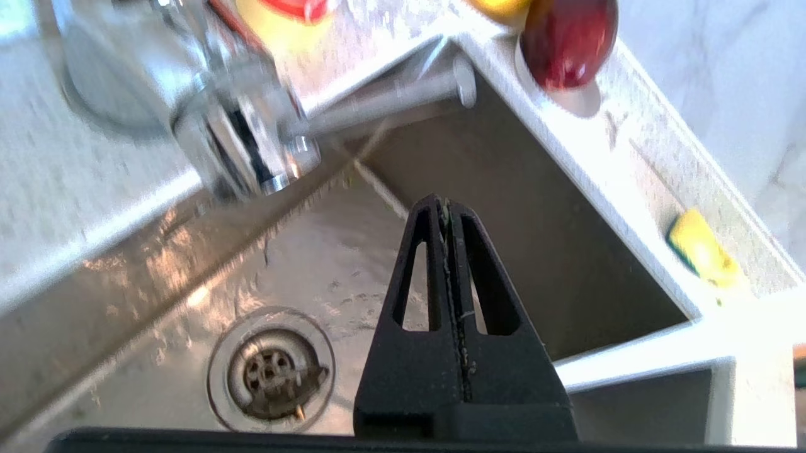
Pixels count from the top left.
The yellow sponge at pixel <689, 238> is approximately 3.6 cm in width.
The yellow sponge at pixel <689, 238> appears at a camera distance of 38.4 cm.
